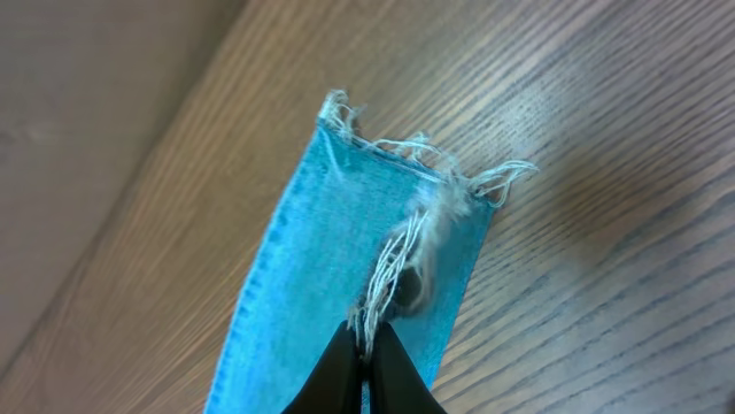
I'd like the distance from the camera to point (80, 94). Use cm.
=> Estimated at 23.2cm.
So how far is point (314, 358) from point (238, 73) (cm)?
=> Around 21.3cm.
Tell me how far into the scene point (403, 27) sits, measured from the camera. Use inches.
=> About 8.3in from the camera.
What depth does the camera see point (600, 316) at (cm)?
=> I'd say 18.6cm.
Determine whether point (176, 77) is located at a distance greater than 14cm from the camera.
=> yep
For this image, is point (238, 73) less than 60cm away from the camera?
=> yep
